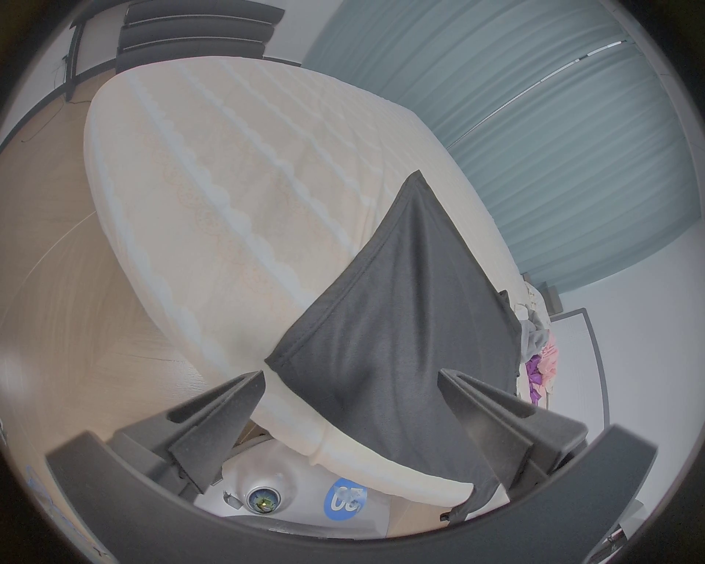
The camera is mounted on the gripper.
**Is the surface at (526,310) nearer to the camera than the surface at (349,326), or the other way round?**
Going with the surface at (349,326).

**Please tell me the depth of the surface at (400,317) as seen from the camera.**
Approximately 7.7 in.

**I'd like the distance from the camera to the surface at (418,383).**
Its depth is about 7.1 in.

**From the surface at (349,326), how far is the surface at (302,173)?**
Approximately 6.5 in.

